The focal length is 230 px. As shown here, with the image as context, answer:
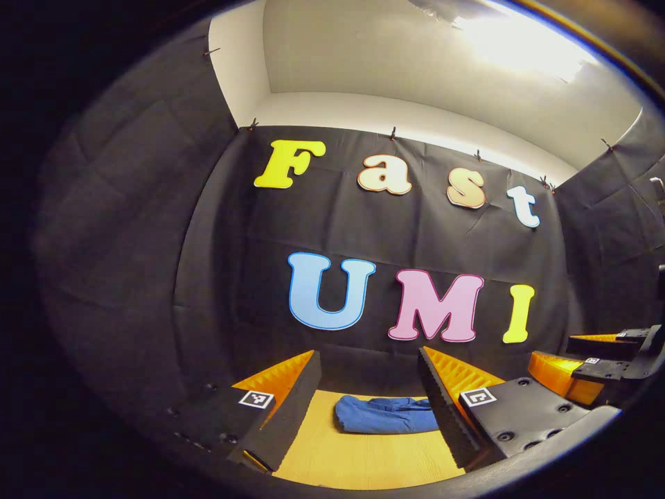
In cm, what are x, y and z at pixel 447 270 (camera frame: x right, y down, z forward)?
(43.0, 9.0, 75.1)

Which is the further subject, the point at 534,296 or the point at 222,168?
the point at 222,168

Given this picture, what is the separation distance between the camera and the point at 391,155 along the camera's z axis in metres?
0.896

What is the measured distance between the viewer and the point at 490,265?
723 mm

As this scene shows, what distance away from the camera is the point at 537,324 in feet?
1.999

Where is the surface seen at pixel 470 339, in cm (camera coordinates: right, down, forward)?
(52.0, 39.7, 66.5)

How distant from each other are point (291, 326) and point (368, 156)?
863mm

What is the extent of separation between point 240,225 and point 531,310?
134.2cm

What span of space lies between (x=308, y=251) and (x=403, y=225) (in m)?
0.379

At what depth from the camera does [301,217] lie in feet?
2.832

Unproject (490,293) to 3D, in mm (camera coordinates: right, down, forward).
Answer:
(615, 198, 696)

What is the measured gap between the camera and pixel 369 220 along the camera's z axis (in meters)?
0.832

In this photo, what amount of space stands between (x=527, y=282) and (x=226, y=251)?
129.8 centimetres

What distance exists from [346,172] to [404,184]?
0.833ft

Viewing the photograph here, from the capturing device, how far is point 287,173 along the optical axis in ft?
3.004

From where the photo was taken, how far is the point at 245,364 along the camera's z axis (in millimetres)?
767

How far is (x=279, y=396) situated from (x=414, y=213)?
0.848 metres

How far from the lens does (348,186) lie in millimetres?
876

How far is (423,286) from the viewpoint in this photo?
746 mm
